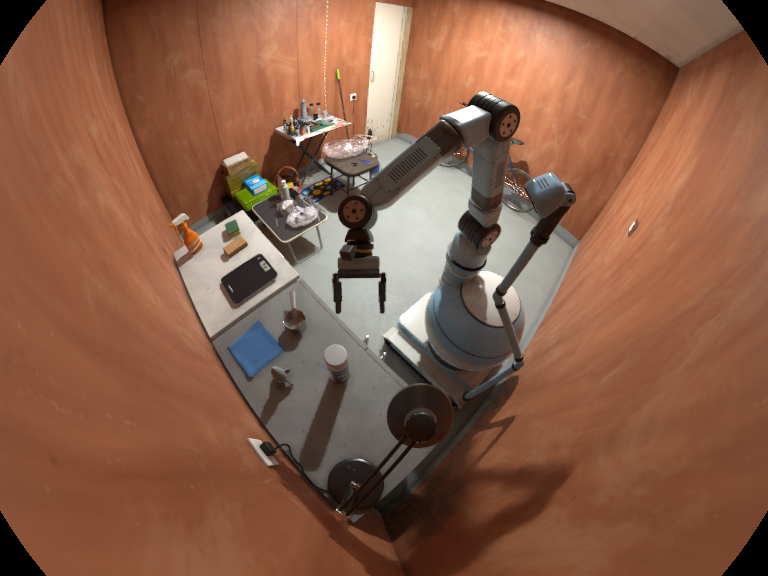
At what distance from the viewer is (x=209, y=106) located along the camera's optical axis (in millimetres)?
1515

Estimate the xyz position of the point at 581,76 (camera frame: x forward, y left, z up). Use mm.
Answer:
(1410, -1809, 1937)

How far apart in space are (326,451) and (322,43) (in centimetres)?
305.1

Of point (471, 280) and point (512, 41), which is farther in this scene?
point (512, 41)

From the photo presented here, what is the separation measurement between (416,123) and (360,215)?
3376 mm

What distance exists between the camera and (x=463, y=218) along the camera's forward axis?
0.982 m

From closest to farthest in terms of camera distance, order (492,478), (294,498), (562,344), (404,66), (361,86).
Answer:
(294,498), (492,478), (562,344), (361,86), (404,66)

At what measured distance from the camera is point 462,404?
1.455 metres

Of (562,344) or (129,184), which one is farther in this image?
(562,344)

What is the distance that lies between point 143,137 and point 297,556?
2.546 meters

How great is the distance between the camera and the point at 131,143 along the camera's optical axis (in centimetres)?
99.1

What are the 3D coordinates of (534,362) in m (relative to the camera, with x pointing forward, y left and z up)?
(1.236, -0.804, -0.398)

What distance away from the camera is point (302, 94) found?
2072 mm

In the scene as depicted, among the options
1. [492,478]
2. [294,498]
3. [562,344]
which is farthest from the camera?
[562,344]

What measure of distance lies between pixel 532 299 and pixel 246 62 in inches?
125.96

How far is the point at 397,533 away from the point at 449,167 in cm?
362.0

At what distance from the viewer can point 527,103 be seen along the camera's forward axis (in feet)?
6.572

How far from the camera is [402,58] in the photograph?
2.514 metres

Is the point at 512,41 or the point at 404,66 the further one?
the point at 404,66

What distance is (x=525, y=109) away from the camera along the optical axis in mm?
2063

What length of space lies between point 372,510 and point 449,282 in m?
1.242

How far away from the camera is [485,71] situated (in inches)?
81.29

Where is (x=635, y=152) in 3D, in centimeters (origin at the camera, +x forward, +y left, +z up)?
(144.8, -231.8, 124.9)
